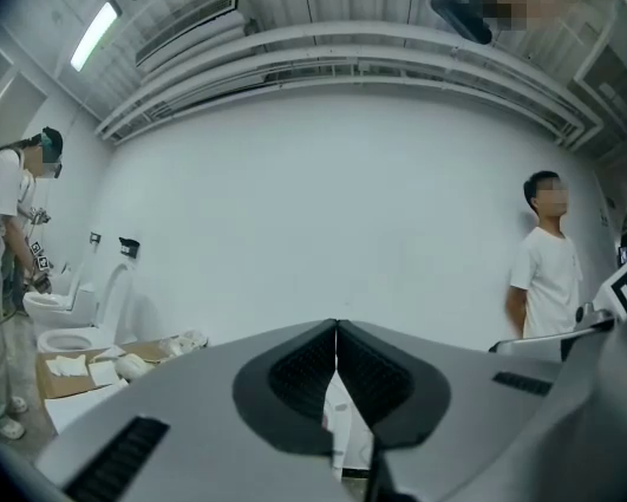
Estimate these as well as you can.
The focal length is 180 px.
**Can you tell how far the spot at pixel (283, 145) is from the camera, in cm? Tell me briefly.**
Around 106.7 centimeters.

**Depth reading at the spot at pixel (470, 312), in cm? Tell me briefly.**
Around 65.8 centimeters.

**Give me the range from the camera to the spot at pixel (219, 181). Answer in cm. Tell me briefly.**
112.1 centimeters or so.

